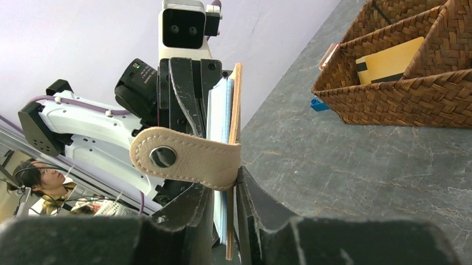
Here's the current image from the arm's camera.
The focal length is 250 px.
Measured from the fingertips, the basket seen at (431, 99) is 21.8 centimetres away.
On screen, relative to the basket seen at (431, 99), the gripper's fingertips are lower.
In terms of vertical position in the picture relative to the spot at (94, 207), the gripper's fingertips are further up.
